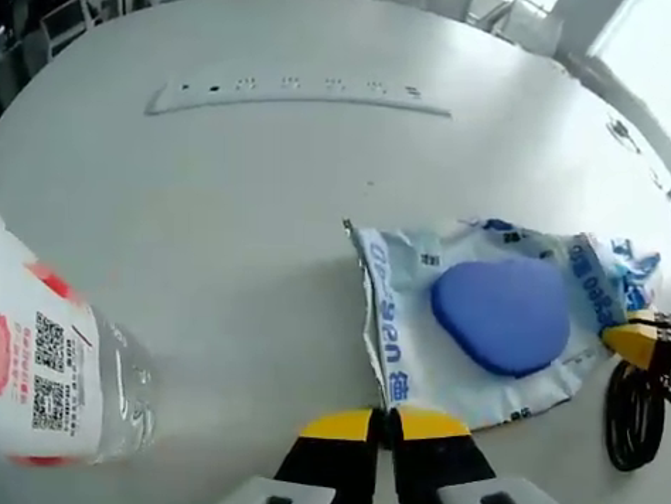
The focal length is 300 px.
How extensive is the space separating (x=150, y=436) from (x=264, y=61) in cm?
33.7

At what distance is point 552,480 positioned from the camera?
0.348 ft

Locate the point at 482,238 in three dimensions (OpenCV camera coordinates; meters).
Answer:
(0.094, -0.010, 0.178)

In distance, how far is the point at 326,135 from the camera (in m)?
0.217

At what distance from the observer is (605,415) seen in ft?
0.425

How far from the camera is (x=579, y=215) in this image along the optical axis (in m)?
0.239

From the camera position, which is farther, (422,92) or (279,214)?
(422,92)

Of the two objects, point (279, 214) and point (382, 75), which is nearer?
point (279, 214)

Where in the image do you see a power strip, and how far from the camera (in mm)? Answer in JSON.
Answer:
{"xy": [299, 92], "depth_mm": 246}

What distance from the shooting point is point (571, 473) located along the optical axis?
10.8cm

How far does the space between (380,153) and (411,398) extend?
0.559ft

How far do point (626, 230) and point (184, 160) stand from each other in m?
0.497

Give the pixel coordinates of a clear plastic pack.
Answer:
(411, 343)

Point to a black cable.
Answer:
(630, 414)

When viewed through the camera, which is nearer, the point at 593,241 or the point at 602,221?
the point at 593,241

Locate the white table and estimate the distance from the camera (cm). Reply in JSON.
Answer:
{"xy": [248, 217], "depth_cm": 16.9}

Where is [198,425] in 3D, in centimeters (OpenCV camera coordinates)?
(-6.5, 7.5, 10.9)

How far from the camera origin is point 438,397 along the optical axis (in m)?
0.123

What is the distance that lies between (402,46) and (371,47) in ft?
0.216

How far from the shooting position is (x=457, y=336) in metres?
0.138

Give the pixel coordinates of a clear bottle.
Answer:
(37, 357)

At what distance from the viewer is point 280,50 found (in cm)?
29.6
